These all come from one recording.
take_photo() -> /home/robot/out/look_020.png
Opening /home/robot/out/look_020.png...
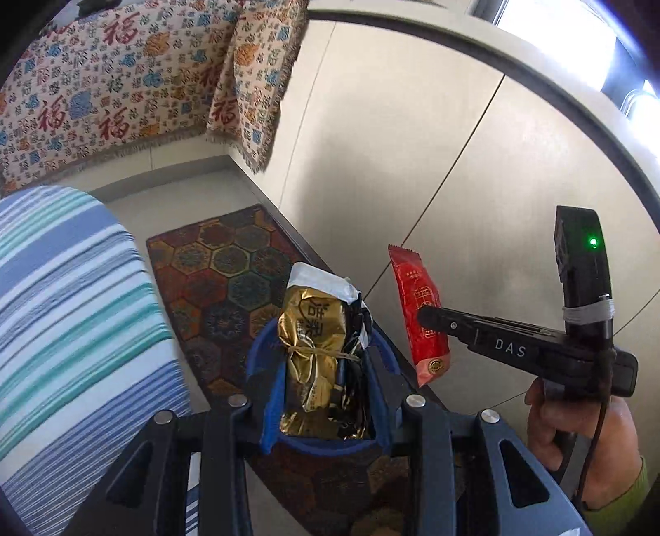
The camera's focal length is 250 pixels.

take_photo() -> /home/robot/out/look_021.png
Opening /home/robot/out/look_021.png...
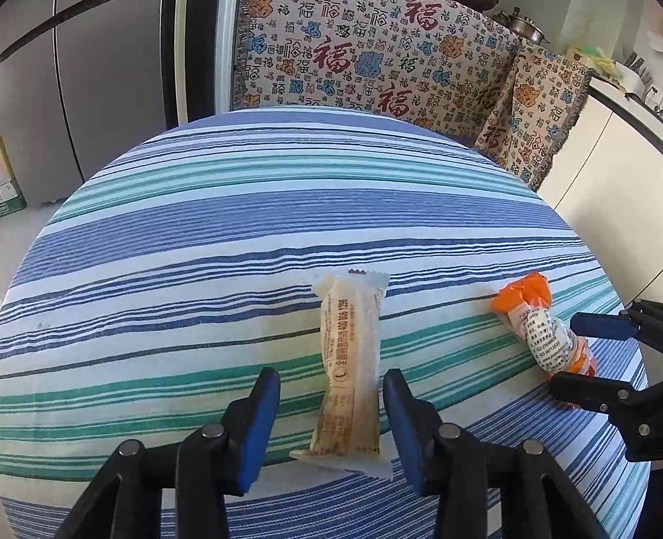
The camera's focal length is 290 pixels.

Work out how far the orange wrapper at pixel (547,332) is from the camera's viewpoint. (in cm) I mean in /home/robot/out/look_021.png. 14.5
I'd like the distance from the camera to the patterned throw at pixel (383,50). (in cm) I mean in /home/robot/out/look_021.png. 70.8
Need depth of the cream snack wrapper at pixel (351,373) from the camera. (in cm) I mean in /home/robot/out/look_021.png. 11.8
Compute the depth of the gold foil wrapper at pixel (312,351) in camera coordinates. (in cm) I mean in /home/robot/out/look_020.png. 10.8
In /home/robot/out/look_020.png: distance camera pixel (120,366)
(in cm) 11.4
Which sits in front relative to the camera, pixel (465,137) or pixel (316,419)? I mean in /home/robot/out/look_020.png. pixel (316,419)
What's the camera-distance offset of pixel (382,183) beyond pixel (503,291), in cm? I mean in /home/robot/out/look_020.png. 11.4
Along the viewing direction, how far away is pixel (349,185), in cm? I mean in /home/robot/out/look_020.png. 53.2
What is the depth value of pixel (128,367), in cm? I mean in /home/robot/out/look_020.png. 11.6
